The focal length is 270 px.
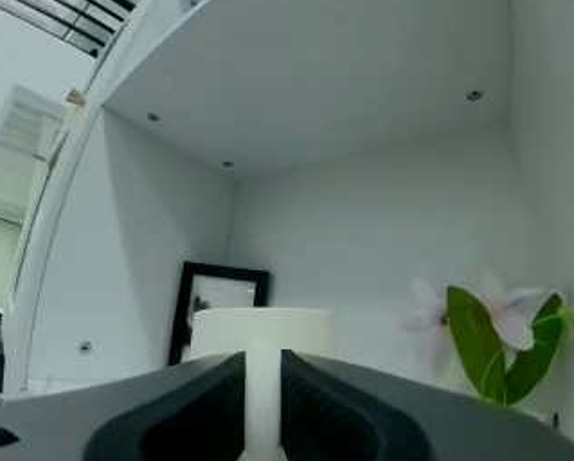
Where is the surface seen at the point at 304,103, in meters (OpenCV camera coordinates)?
(0.019, -0.125, 0.253)

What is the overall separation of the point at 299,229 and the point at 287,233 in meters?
0.019

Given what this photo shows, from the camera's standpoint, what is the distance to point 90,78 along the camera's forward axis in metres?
0.437

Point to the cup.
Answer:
[260, 332]

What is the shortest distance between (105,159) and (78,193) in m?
0.051

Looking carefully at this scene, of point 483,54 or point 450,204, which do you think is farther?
point 450,204

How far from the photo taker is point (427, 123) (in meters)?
0.258

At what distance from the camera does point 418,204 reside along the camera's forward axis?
26.7cm

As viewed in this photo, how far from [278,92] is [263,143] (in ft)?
0.290

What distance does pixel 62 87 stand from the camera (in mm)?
1239

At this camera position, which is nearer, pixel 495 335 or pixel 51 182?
pixel 495 335

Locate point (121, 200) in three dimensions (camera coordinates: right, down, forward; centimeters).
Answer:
(-18.7, -3.3, 27.6)

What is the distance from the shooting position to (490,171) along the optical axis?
0.232 m

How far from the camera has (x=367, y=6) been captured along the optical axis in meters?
0.152

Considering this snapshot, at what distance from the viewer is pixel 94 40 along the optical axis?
1.601m

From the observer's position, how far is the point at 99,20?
5.272 feet

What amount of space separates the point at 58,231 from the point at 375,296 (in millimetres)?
323

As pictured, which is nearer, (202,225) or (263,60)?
(263,60)
